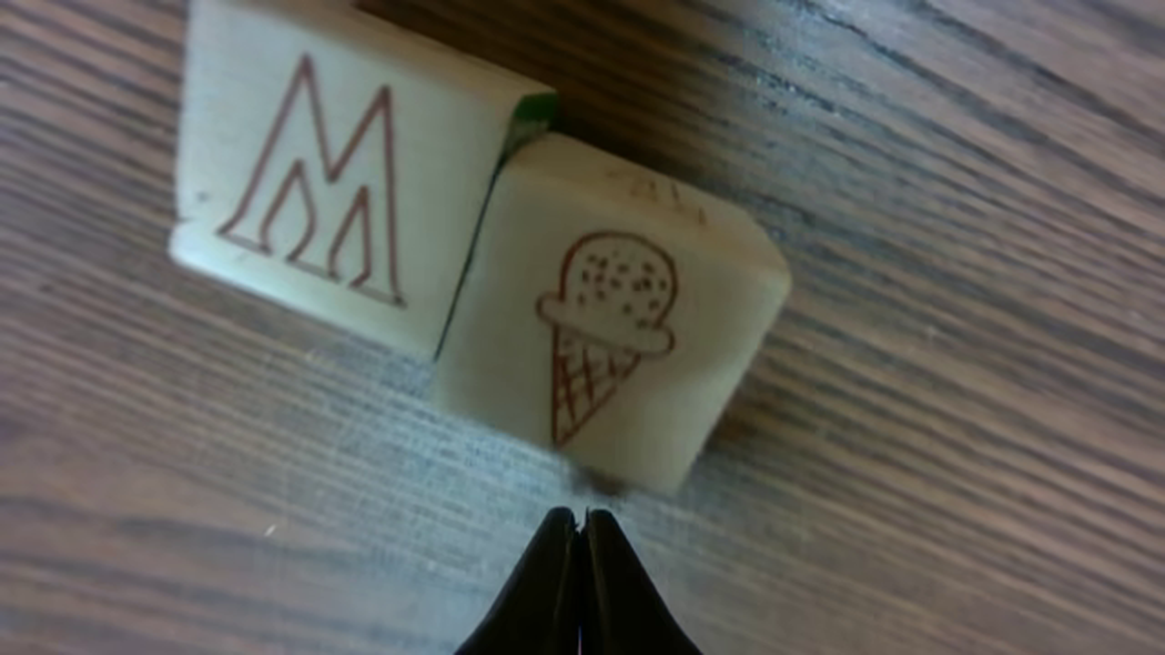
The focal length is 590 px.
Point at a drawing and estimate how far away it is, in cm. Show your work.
Position in the image: (605, 312)
Opposite edges: (554, 342), (669, 329)
Span in the image = sqrt((669 - 554)^2 + (342 - 329)^2) = 116 px
Actual span: about 1.2 cm
Distance from the camera = focal length * actual span / span in the image = 590 * 1.2 / 116 = 6.1 cm
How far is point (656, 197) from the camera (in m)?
0.07
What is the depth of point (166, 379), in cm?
10.5
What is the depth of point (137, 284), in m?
0.10
